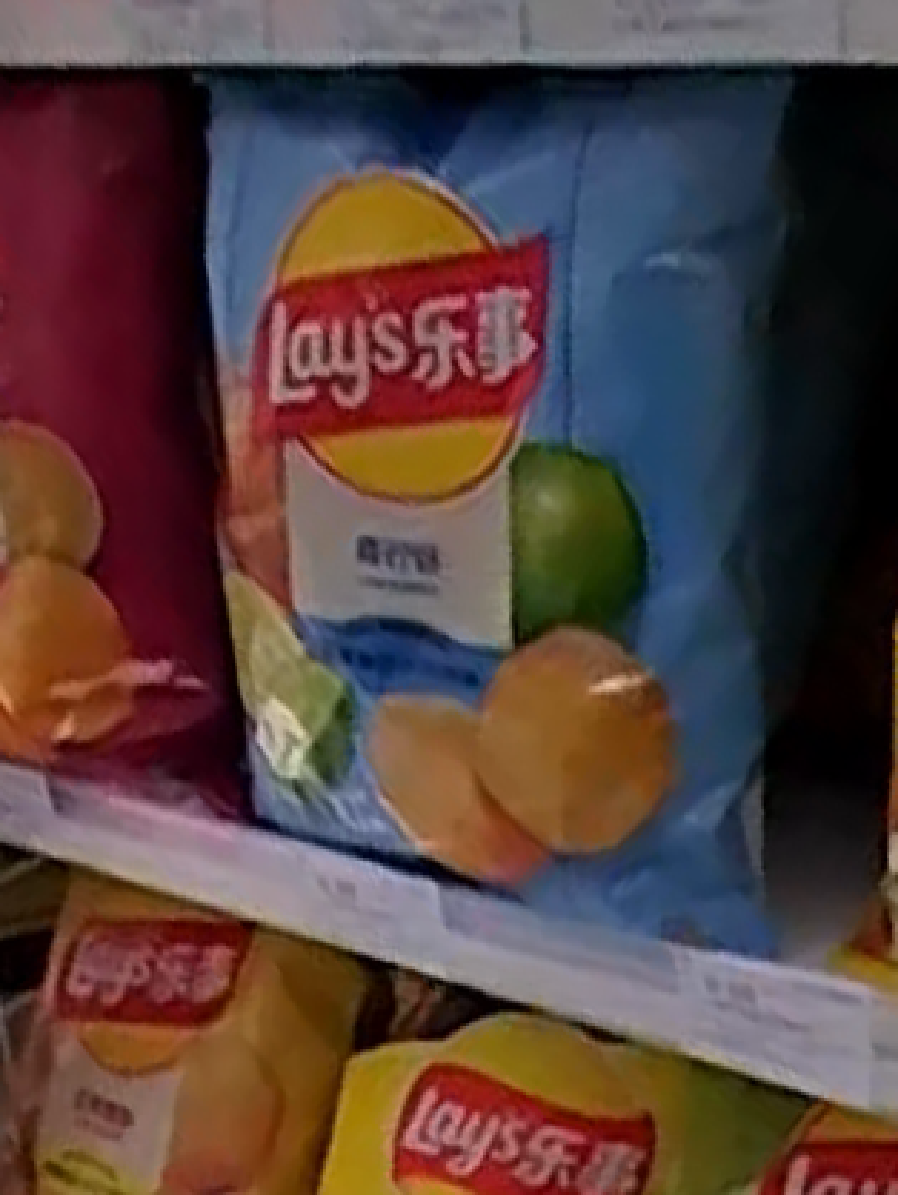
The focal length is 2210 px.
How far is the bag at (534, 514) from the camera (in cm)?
51.9
